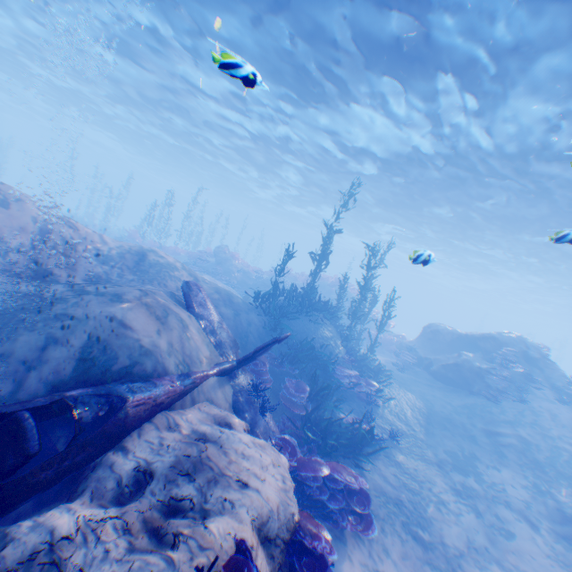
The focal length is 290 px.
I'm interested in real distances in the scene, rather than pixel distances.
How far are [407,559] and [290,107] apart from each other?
20.1 metres

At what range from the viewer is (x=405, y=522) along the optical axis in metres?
7.64

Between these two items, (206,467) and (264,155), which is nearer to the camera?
(206,467)

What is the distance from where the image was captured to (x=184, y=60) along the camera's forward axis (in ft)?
53.1

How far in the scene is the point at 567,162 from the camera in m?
13.1

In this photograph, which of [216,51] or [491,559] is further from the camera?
[216,51]

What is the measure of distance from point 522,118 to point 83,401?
1671cm

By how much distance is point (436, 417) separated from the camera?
40.5 feet

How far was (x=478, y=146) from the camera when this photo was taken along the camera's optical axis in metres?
14.2

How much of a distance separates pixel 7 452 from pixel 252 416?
4.51 metres

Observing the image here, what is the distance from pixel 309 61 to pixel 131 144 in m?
38.7

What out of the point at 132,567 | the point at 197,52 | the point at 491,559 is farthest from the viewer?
the point at 197,52

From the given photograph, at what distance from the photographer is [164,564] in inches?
108

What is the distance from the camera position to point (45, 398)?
149 inches

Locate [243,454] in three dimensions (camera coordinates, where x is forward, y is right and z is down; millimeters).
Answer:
(4617, -685, 2720)

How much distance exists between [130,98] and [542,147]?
29265mm

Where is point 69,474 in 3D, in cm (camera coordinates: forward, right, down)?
(384, -291, 252)

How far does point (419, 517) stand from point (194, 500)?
7.47 metres

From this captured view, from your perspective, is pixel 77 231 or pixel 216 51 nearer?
pixel 77 231

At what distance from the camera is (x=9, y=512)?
10.9 ft

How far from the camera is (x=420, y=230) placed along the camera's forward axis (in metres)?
31.5

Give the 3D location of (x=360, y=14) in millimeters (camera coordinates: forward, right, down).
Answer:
(9773, 2550, -9269)

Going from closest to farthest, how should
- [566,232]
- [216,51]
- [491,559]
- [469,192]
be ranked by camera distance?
[566,232] → [491,559] → [216,51] → [469,192]
